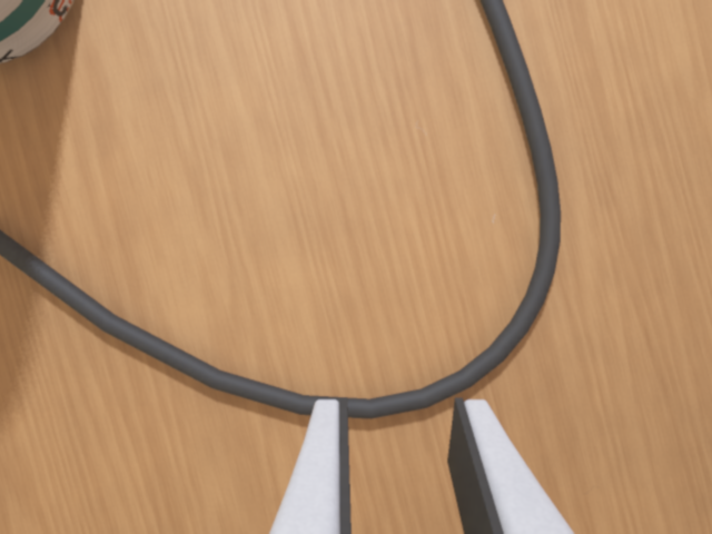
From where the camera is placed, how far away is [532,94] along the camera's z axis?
18.3 centimetres

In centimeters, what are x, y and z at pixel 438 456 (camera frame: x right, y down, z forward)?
(2.7, 6.2, 19.1)

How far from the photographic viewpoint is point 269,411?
7.44 inches

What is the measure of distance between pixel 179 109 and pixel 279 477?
0.406ft

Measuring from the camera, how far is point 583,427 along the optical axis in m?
0.192

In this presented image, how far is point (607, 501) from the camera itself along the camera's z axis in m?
0.192

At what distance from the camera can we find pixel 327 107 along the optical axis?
187 millimetres

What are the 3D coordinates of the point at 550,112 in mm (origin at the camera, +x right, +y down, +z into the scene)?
(62, -50, 189)

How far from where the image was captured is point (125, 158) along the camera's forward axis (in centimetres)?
18.6

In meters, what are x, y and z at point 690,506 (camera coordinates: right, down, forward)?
(0.109, 0.078, 0.193)

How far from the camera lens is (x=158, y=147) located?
0.186m

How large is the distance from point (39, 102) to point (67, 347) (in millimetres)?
79

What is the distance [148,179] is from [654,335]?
6.74 inches

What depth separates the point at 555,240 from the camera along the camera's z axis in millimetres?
184

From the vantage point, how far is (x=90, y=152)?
0.610ft

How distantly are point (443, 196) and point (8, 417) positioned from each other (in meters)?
0.159
